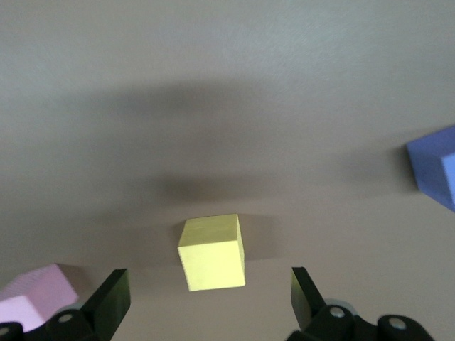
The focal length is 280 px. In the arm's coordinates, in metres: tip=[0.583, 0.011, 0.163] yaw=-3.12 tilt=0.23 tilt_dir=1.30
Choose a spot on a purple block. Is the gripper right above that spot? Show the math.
Purple block: pixel (40, 291)
Going straight down, the gripper lands at: (227, 177)
Offset right in the image ≈ -0.232 m
Offset up in the image ≈ -0.141 m
Image right, in the arm's axes = (cos(yaw), sin(yaw)) = (cos(-3.12), sin(-3.12)) = (-1.000, -0.022)
Image up, in the arm's axes = (-sin(yaw), cos(yaw)) = (0.022, -1.000)
Move = offset right × image right + offset up × image up = -0.232 × (-1.000, -0.022) + (-0.141) × (0.022, -1.000) = (0.229, 0.146) m
Goal = tip + move = (0.583, 0.011) + (0.229, 0.146) = (0.812, 0.157) m
Length of the move = √(0.229² + 0.146²) = 0.272 m
Lined up (within 0.02 m)? 0.272 ≥ 0.02, so no
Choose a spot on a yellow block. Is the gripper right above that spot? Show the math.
Yellow block: pixel (210, 246)
Going straight down, the gripper lands at: (227, 177)
Offset right in the image ≈ -0.014 m
Offset up in the image ≈ -0.056 m
Image right, in the arm's axes = (cos(yaw), sin(yaw)) = (cos(-3.12), sin(-3.12)) = (-1.000, -0.022)
Image up, in the arm's axes = (-sin(yaw), cos(yaw)) = (0.022, -1.000)
Move = offset right × image right + offset up × image up = -0.014 × (-1.000, -0.022) + (-0.056) × (0.022, -1.000) = (0.013, 0.056) m
Goal = tip + move = (0.583, 0.011) + (0.013, 0.056) = (0.596, 0.067) m
Length of the move = √(0.013² + 0.056²) = 0.057 m
Lined up (within 0.02 m)? 0.057 ≥ 0.02, so no
